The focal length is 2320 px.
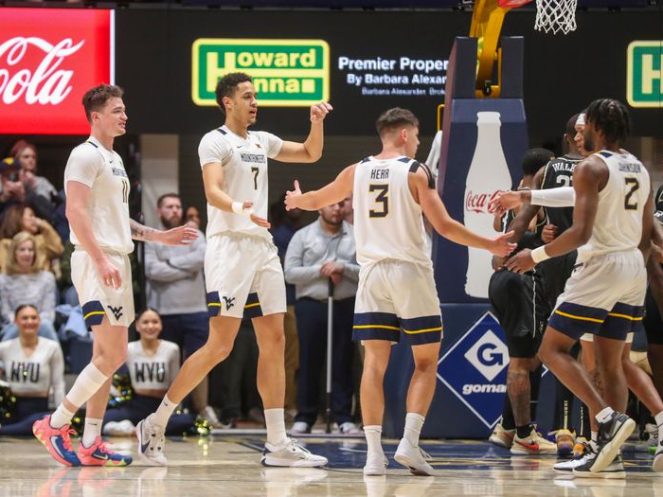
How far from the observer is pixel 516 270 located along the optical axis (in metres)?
13.4

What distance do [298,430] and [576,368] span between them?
7036 millimetres

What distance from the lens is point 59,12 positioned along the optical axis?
23.6 m

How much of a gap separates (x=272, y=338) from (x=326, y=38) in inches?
389

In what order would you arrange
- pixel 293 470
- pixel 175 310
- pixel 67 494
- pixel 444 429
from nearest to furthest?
pixel 67 494, pixel 293 470, pixel 444 429, pixel 175 310

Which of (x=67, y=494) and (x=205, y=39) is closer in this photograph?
(x=67, y=494)

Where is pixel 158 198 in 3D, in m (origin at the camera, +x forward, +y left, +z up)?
(23.99, 1.79, 0.52)

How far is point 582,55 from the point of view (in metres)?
24.0

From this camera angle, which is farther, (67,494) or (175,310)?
(175,310)

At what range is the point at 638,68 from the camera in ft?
78.9

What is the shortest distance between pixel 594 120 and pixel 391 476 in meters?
2.37

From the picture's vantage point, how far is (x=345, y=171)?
13892 millimetres

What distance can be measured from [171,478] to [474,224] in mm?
5683

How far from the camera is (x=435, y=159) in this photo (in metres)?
20.0

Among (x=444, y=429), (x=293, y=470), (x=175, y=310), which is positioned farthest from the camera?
(x=175, y=310)

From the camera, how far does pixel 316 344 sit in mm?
20984

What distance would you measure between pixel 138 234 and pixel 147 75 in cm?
859

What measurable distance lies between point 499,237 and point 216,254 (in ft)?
6.28

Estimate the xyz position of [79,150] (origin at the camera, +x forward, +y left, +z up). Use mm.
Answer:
(13988, 1523, 594)

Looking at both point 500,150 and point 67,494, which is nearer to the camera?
point 67,494

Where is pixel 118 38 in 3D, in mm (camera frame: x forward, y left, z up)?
(23546, 2159, 2135)

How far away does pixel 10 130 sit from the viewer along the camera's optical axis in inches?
930

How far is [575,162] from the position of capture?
15529 millimetres
